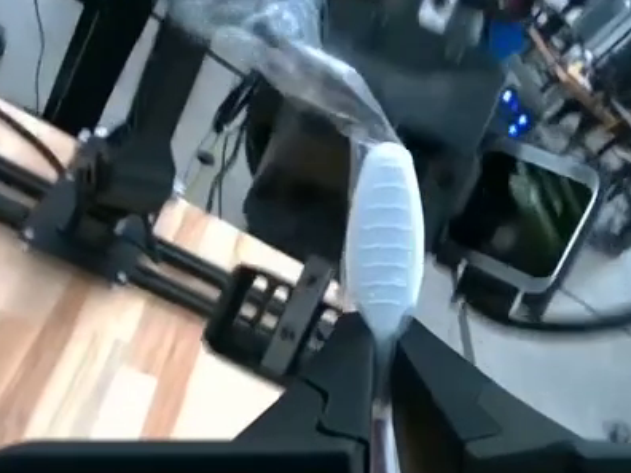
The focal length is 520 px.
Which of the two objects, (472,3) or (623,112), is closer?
(472,3)

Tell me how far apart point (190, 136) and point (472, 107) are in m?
2.074

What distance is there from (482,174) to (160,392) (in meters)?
0.484

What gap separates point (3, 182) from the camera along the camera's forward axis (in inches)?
23.55

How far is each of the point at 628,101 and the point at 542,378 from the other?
2.957 meters

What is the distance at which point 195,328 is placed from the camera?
64.6cm

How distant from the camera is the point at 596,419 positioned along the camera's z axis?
3064mm

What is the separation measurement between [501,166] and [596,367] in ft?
12.838

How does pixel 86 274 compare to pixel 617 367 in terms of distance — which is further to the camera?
pixel 617 367

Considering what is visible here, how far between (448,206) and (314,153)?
53mm

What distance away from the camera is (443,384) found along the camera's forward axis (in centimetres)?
7.2

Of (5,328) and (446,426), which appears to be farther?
(5,328)

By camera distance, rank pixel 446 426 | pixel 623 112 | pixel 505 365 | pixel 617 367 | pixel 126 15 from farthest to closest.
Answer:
pixel 623 112, pixel 617 367, pixel 505 365, pixel 126 15, pixel 446 426

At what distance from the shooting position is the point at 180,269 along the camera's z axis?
674mm

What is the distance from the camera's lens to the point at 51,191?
1.981 ft

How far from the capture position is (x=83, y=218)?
1.898 ft

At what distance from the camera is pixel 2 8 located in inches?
83.10

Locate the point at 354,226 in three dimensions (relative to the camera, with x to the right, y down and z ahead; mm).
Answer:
(8, -2, 102)

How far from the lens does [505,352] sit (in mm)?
2888

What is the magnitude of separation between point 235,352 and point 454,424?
137 millimetres

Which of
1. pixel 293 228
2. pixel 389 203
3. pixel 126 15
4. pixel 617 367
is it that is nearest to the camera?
pixel 389 203

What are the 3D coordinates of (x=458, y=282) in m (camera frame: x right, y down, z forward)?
(0.056, 0.018, 0.200)

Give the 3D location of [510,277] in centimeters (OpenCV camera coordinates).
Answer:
(7.0, 1.5, 18.4)
